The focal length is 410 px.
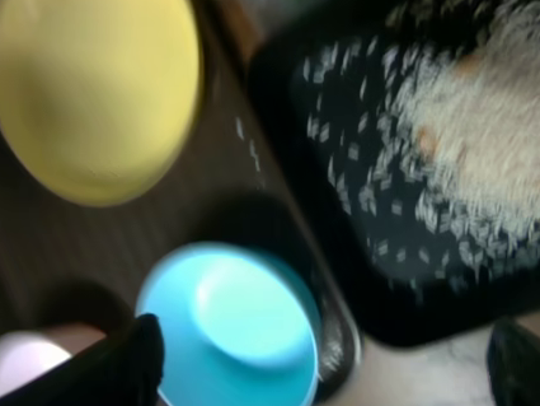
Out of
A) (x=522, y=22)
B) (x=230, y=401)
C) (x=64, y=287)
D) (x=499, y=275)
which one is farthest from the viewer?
(x=64, y=287)

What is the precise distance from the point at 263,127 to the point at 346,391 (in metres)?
0.177

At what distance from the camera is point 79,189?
0.325 metres

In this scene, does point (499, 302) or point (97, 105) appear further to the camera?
point (97, 105)

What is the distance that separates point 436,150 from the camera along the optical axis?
22.6 cm

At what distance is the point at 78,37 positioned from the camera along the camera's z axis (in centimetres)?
31.8

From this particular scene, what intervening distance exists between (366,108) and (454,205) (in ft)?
0.252

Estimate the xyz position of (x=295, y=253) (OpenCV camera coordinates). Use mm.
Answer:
(18, 33, 273)

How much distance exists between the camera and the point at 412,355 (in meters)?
0.251

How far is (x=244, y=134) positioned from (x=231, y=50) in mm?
55

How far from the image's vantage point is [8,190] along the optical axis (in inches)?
14.70

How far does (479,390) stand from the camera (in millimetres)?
236

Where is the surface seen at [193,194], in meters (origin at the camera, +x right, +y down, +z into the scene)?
(-0.052, -0.006, 0.299)

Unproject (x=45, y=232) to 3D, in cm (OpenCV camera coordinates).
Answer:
(-18.3, 2.4, 36.2)

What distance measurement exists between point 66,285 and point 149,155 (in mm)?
141

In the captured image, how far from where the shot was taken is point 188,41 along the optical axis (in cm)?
27.2

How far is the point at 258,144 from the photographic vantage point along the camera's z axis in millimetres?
273

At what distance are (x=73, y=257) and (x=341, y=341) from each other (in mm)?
227

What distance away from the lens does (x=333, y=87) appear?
9.80 inches

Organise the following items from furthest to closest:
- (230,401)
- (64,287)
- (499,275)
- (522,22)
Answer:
(64,287) > (230,401) > (499,275) > (522,22)

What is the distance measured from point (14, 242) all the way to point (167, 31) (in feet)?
0.756

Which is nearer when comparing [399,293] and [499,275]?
[499,275]

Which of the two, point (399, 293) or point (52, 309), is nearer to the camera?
point (399, 293)
